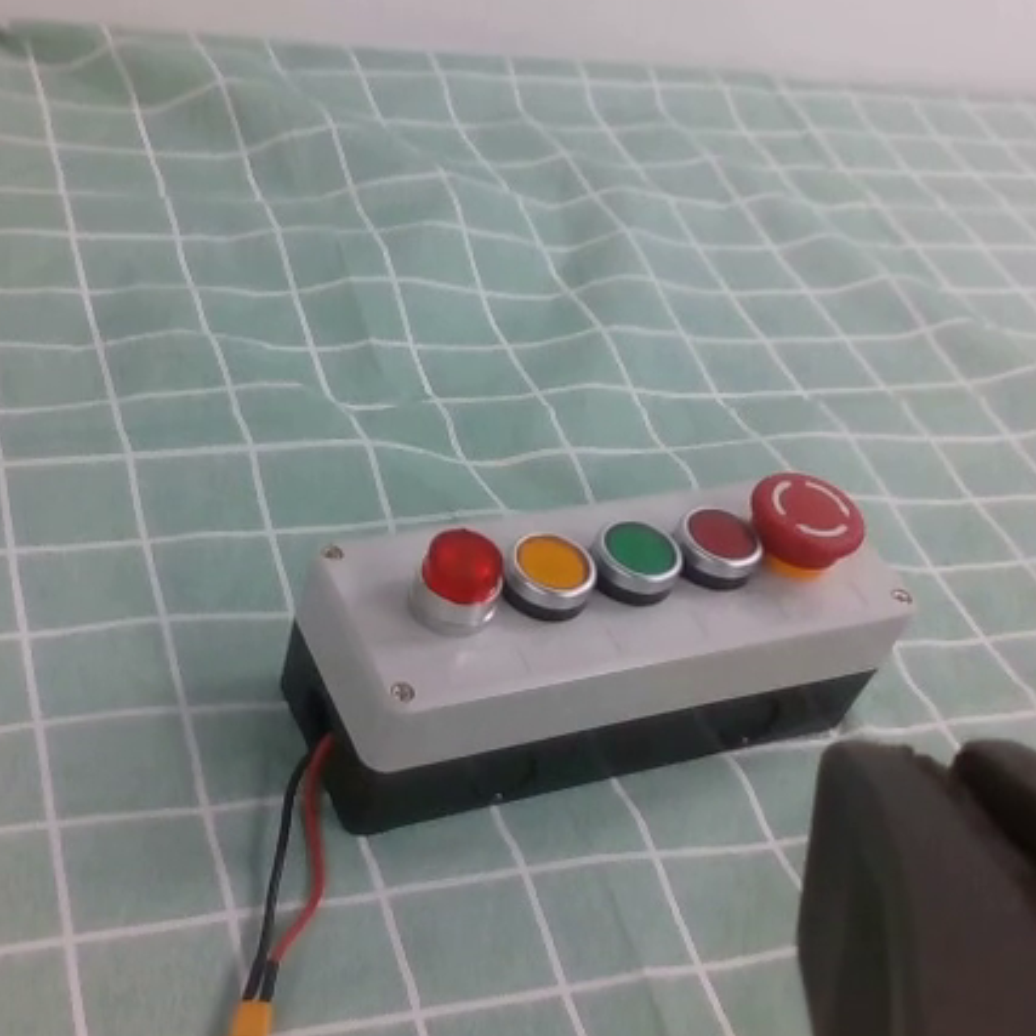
The width across the button switch at [719, 547] works out to twenty-seven millimetres.
